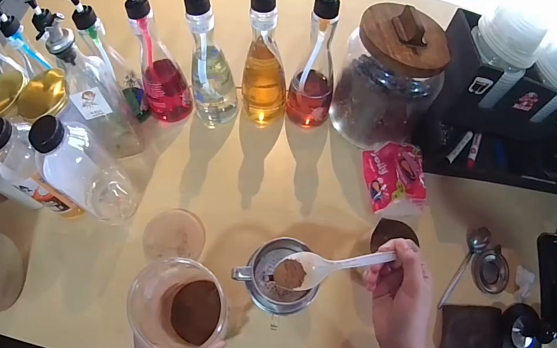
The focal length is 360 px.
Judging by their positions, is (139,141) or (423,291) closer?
(423,291)

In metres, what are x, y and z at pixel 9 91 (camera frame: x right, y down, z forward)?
(-0.390, -0.140, 0.406)

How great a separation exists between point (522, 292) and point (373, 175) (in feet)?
1.105

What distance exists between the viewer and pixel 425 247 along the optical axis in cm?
52.3

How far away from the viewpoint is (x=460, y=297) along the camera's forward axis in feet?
1.582

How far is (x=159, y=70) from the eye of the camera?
0.515 metres

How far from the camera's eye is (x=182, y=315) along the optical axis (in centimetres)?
43.0

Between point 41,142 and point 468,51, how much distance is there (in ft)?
1.679

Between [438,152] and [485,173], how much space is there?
0.124m

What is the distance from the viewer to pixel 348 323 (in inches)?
18.61

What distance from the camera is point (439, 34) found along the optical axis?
0.422 m

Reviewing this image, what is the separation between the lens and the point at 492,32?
37.2 centimetres

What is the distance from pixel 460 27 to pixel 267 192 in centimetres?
37.9

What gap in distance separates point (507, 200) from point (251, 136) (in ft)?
1.583

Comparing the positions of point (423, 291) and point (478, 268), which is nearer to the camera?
point (423, 291)

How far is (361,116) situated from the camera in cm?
52.7

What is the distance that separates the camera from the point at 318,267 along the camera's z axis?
0.341 metres

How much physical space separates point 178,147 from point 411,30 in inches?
15.57

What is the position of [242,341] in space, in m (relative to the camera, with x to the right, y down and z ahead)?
(-0.049, 0.233, 0.455)

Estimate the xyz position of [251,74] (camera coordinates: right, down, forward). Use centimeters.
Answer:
(-3.6, -14.5, 49.9)
